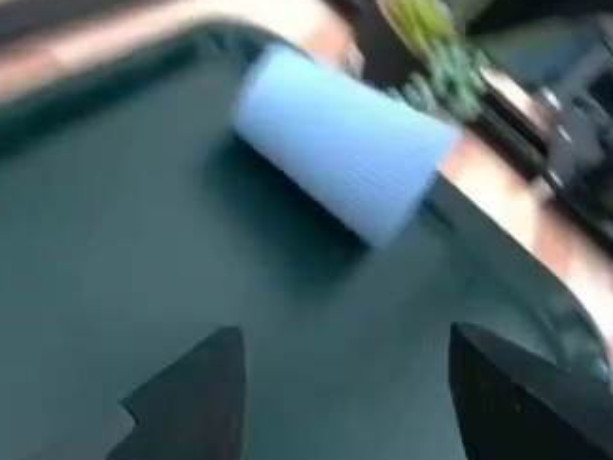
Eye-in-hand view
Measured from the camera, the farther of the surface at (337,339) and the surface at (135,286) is the surface at (337,339).
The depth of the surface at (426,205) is 428mm.
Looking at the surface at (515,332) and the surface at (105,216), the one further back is the surface at (515,332).
